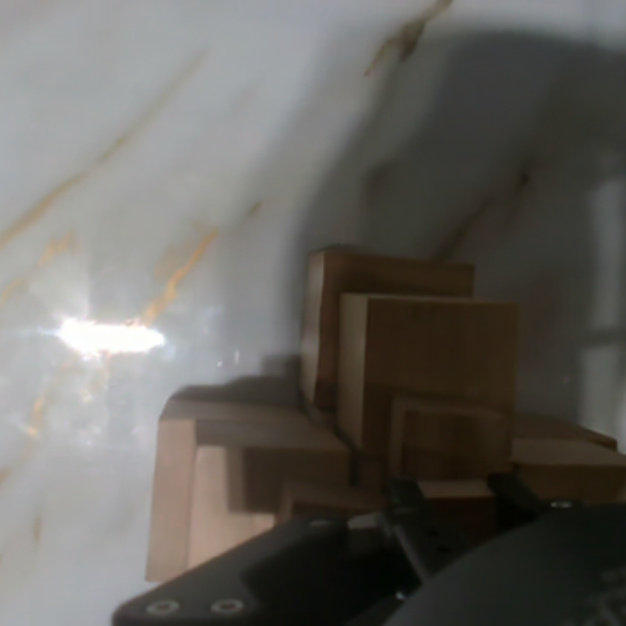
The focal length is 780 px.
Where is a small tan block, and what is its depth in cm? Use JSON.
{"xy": [449, 433], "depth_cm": 22.4}
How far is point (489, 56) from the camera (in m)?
0.355
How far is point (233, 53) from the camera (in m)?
0.339
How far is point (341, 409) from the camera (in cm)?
27.2
